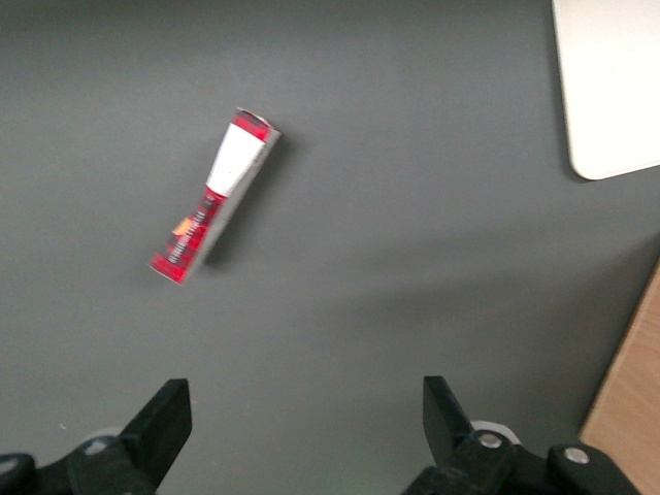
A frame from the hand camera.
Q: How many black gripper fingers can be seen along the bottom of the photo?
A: There are two black gripper fingers.
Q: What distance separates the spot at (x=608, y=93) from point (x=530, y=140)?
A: 11.2 cm
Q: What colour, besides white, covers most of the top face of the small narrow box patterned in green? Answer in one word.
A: Red
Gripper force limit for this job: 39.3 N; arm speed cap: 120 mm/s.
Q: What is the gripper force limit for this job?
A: The gripper force limit is 39.3 N.
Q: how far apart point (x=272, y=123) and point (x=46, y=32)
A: 30.0 cm
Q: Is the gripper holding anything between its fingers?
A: No, it's empty.
